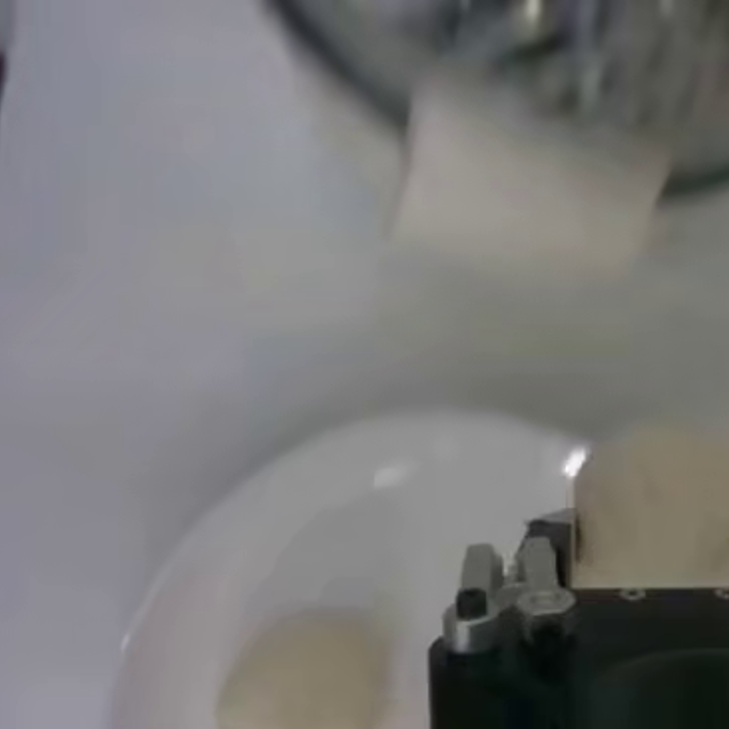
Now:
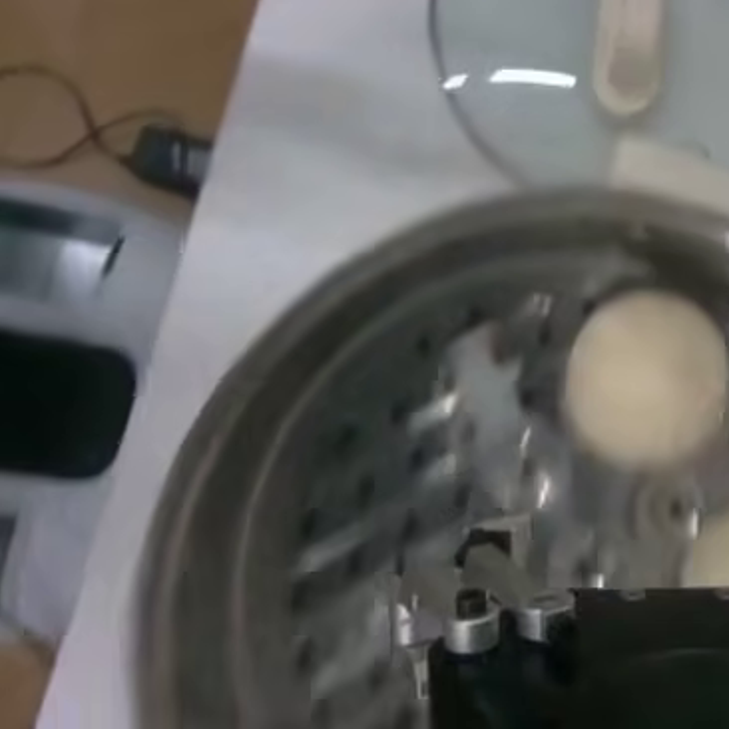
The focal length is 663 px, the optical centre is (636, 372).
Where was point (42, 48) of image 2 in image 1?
out of view
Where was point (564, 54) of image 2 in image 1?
out of view
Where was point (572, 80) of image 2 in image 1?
out of view
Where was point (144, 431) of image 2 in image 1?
out of view
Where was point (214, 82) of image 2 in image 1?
out of view
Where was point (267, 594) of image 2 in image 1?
out of view
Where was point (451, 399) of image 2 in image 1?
out of view
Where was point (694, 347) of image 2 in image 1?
out of view
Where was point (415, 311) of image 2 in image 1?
out of view
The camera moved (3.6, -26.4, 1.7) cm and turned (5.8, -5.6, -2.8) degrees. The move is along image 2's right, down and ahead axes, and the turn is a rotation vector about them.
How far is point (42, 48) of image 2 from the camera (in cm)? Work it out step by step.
Match in image 1: out of view, so can't triangulate
Depth by eye ≈ 106.0 cm
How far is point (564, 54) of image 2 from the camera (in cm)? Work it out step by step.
Match in image 1: out of view, so can't triangulate
Depth by eye ≈ 49.3 cm
